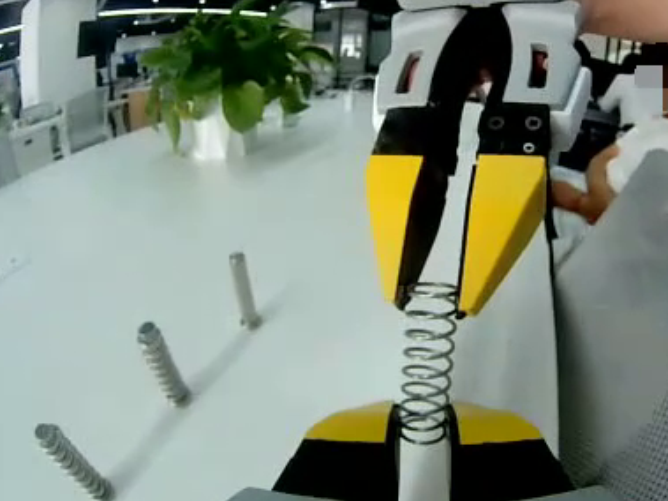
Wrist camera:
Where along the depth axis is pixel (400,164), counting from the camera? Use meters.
about 0.117 m

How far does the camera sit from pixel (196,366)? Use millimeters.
about 238 mm

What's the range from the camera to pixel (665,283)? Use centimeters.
about 17.3 cm

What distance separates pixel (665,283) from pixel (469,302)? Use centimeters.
about 19.4 cm

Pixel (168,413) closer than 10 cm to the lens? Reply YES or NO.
NO

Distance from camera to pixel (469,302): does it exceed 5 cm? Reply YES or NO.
YES

